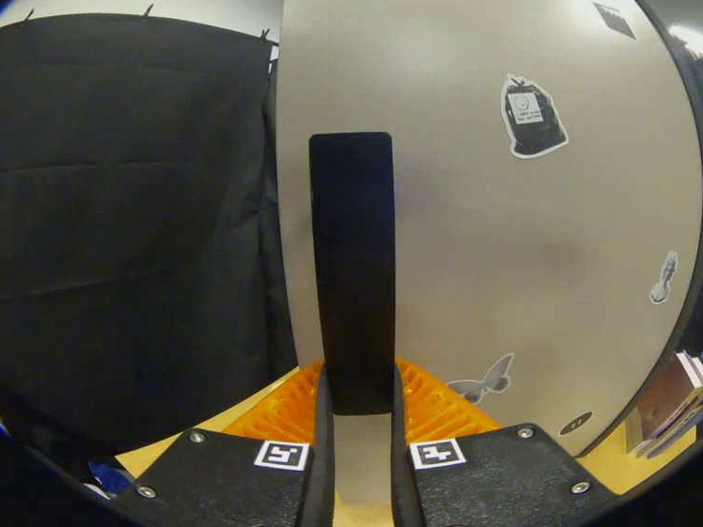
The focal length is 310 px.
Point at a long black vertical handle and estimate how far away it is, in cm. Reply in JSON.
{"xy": [347, 154], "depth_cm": 10.3}
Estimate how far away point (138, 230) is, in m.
0.73
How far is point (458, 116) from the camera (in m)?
0.14
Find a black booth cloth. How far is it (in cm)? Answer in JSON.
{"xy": [143, 312], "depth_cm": 73.2}
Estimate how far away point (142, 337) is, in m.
0.71
